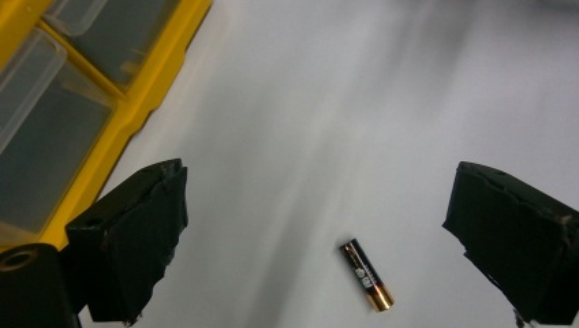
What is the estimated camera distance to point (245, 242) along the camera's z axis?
0.718 feet

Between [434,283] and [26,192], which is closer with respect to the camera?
[26,192]

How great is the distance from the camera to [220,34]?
0.885 ft

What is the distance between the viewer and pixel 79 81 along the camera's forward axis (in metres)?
0.186

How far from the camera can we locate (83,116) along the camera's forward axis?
20.0 centimetres

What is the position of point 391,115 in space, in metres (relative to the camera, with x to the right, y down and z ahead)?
(0.084, -0.040, 0.244)

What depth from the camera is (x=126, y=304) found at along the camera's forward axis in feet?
0.210

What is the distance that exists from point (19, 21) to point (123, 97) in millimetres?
85

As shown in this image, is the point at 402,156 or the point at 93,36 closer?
the point at 93,36

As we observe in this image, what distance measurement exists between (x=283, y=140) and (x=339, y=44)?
0.103 meters

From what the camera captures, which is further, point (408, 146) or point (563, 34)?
point (563, 34)

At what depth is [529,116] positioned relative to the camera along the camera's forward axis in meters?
0.242

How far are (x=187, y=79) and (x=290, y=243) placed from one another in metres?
0.164

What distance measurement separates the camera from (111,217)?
61 mm

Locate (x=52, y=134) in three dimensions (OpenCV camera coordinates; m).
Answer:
(-0.147, -0.018, 0.182)

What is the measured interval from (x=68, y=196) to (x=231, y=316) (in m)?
0.141

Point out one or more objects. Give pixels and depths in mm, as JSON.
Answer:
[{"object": "battery", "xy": [368, 274], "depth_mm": 198}]

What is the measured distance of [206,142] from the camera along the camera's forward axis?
0.791ft
